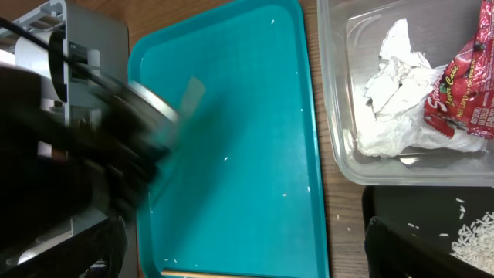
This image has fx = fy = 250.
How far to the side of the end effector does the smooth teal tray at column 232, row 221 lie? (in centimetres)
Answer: Should be 1.8 centimetres to the left.
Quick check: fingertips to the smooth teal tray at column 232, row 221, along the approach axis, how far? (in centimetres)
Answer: Roughly 19.7 centimetres.
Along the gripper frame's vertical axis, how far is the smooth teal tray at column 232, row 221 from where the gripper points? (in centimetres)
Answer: Move the gripper 17.9 centimetres down.
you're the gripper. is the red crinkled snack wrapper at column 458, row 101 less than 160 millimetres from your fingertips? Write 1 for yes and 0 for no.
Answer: 0
